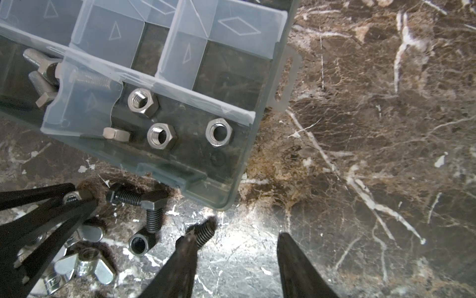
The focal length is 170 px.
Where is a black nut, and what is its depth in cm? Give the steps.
Pixel: (142, 241)
Edge pixels: (131, 251), (151, 233)
Size in pixels = sqrt((151 - 131)**2 + (251 - 233)**2) = 27 px
Actual size ~ 2.5 cm
Depth = focal length * actual size / size in pixels = 170 * 2.5 / 27 = 15.7 cm
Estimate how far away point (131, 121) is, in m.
0.177
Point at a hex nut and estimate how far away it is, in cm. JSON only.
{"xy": [142, 102], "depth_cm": 17.3}
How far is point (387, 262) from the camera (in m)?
0.149
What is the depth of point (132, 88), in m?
0.178
